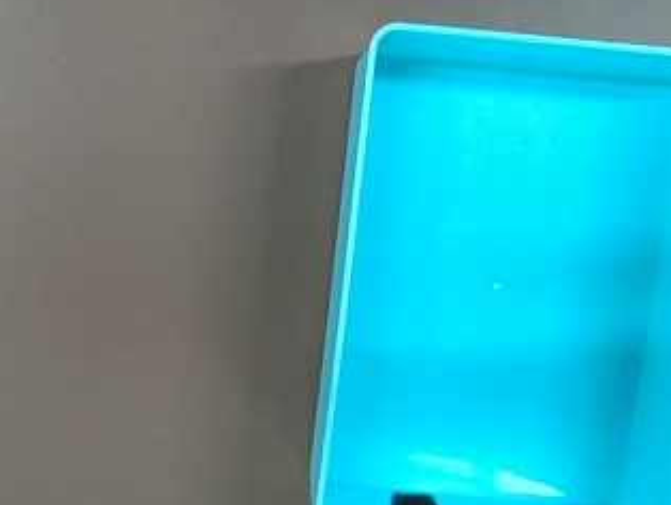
How far is the spot at pixel 135,78 located from the spot at pixel 1,170 in cm?

~10.9 centimetres

What's the distance from my viewpoint to the spot at pixel 135,78 in cm?

~52.4 centimetres

Can you see whether the spot at pixel 633,345 or the spot at pixel 1,170 is farther from the camera?

the spot at pixel 633,345

Quick one: depth of the spot at pixel 110,105 in cm?

~52.5 centimetres

depth from camera for the spot at pixel 276,347
Measure in cm.

~57.1 centimetres

Camera-to-spot at pixel 426,416 range in cm?

~59.6 centimetres

